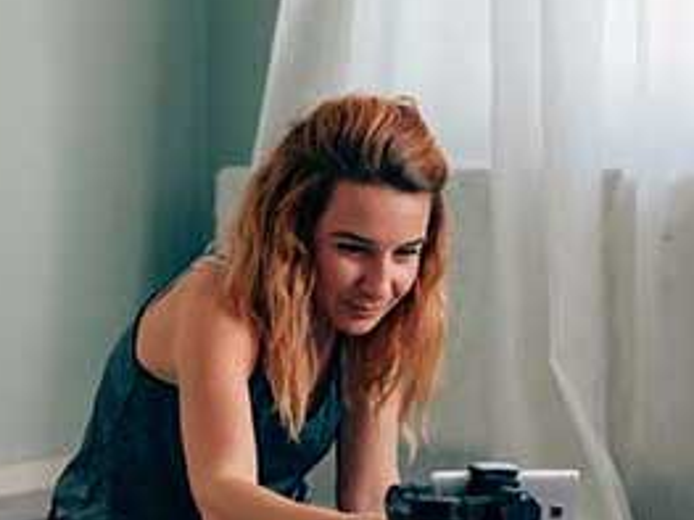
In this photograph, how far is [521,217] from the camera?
131 inches

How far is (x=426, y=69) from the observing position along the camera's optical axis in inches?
138

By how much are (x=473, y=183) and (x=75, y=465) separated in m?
1.16

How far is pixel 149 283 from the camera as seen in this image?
3.91 m

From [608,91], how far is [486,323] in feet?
1.37

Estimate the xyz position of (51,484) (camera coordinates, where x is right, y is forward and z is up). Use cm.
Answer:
(-51, 369, -39)

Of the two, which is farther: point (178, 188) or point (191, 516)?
point (178, 188)

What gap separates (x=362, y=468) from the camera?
2.31 m

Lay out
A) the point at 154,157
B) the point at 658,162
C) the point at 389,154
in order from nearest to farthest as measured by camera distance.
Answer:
1. the point at 389,154
2. the point at 658,162
3. the point at 154,157

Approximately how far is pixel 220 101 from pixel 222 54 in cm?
9

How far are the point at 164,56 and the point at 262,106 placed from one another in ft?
0.78

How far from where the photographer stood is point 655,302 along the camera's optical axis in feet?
10.6

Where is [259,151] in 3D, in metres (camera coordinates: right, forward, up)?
(-0.14, 3.60, 0.18)

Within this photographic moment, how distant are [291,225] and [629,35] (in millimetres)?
1322

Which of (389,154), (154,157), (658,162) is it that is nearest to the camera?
(389,154)

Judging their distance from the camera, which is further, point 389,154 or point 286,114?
point 286,114

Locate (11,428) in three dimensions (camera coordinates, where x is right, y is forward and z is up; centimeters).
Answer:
(-57, 363, -29)

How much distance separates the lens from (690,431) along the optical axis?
3.22m

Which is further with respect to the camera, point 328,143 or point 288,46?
point 288,46

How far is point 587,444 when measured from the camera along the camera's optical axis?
126 inches

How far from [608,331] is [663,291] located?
108 mm

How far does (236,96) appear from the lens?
3984 mm

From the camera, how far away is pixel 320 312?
2.18 metres
